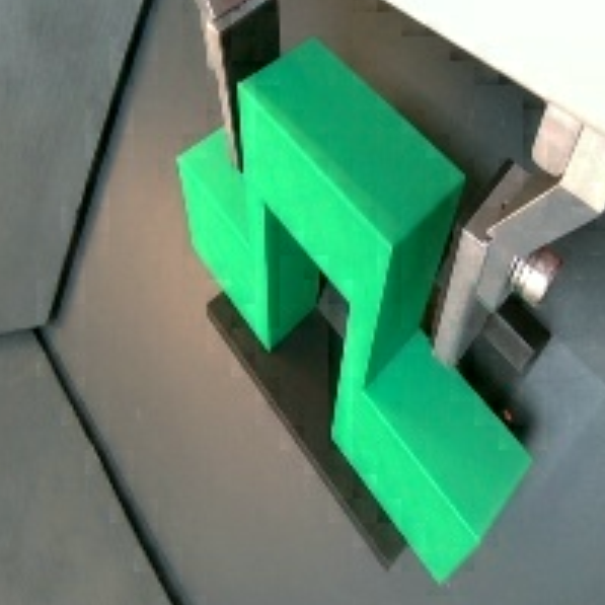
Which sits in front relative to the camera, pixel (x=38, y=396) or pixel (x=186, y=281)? Pixel (x=186, y=281)
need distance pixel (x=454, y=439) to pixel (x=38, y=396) 0.315 meters
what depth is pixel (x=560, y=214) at 0.091 meters
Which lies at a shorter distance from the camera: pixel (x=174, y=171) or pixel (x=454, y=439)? Pixel (x=454, y=439)
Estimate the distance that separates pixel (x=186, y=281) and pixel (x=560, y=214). 0.229 meters
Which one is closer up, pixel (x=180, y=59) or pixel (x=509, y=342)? Pixel (x=509, y=342)
